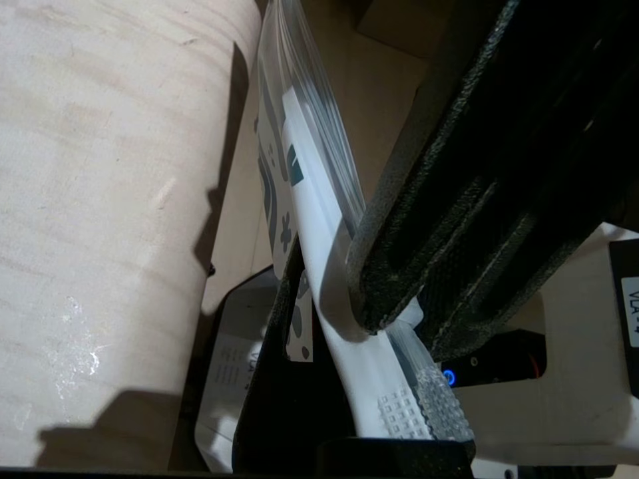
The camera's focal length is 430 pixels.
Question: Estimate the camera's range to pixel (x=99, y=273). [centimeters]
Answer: 19.2 cm

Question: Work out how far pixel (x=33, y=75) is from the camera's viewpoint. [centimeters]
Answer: 21.1 cm

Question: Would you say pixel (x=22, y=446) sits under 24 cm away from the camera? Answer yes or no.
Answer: yes

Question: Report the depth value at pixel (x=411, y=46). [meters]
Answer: 1.518 m

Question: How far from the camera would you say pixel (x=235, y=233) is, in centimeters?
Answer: 102.3 cm

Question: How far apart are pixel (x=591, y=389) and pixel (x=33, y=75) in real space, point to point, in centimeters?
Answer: 34.9 cm

